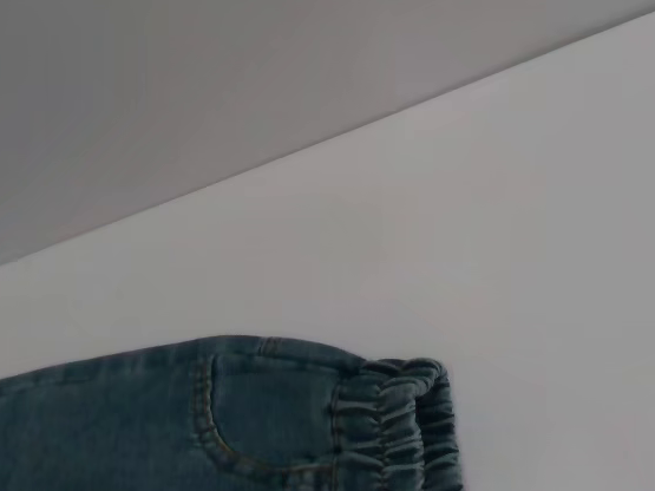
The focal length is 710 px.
how far away is the grey wall near 179,78 from the camera in this shot
(in centimetres) 41.9 centimetres.
how far away is the spot at 465,40 from the camera in this shot
(in centimetres) 44.1 centimetres.
how far away is the spot at 24,210 from the camera in this shot
(in centimetres) 48.9 centimetres.
how far away is the spot at 441,458 from the camera in this shot
(in centimetres) 32.9 centimetres.
how far away is the spot at 13,248 from the camera in this shot
(in centimetres) 52.1 centimetres.
how far away is the spot at 110,14 from the camera in this shot
(in centimetres) 37.5 centimetres.
